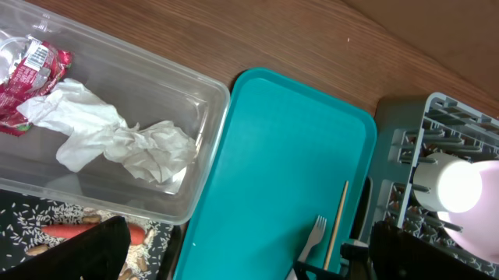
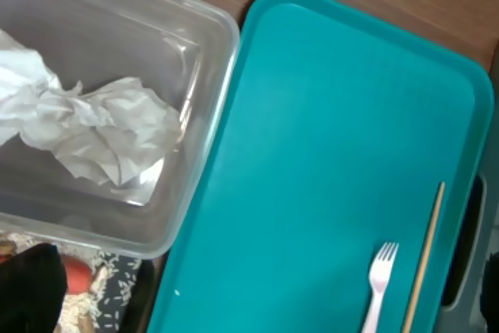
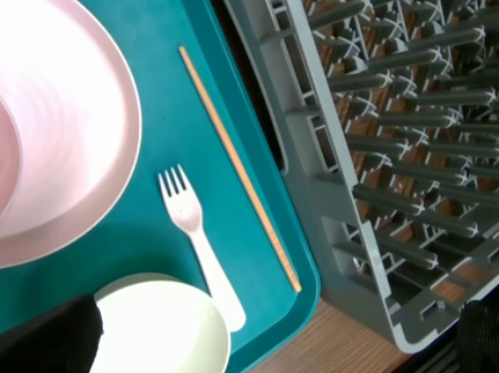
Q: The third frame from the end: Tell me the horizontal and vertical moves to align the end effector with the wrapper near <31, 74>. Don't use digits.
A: Two hundred fifty-six millimetres left, thirteen millimetres up
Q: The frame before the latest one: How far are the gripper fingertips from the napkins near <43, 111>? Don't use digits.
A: Three hundred four millimetres
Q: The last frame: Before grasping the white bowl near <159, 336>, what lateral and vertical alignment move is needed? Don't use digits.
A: Ninety-two millimetres left, one hundred sixty millimetres down
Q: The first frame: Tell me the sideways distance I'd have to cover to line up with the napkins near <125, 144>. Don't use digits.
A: One hundred sixty-four millimetres left
